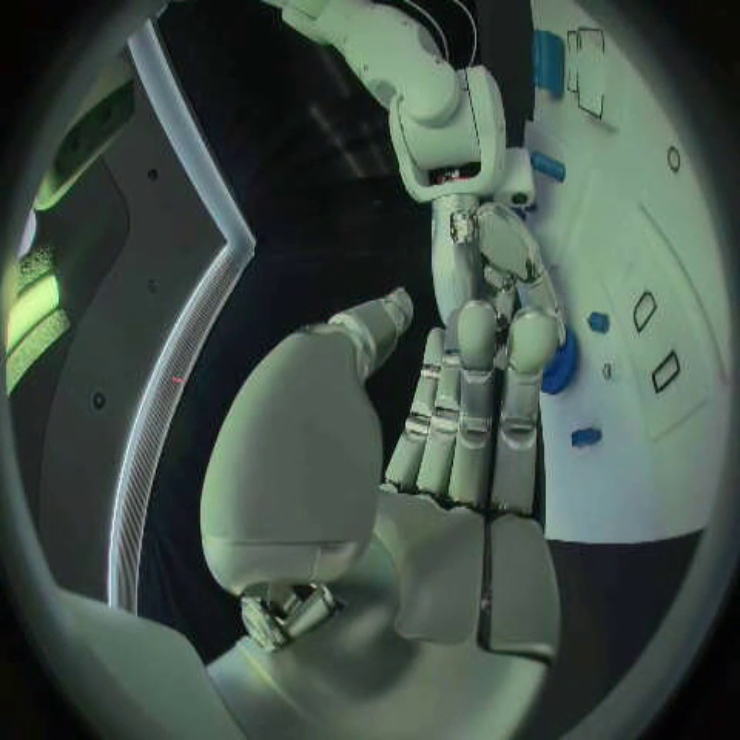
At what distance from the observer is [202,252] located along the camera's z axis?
80.0 centimetres

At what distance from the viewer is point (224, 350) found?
0.85m

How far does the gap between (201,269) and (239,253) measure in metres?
0.24

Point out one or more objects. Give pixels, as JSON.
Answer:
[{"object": "gear", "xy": [563, 364]}]

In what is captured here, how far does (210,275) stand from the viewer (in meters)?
0.86

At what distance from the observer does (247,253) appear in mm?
1027

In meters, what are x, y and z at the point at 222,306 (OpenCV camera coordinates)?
(-0.815, -0.291, 0.942)

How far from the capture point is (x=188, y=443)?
71.7 cm

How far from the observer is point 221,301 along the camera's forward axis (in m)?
0.93

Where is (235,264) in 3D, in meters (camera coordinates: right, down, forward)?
(-0.779, -0.492, 0.972)

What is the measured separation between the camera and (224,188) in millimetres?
758

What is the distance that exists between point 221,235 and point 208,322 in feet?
1.29

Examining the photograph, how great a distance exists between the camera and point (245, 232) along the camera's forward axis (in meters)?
0.97
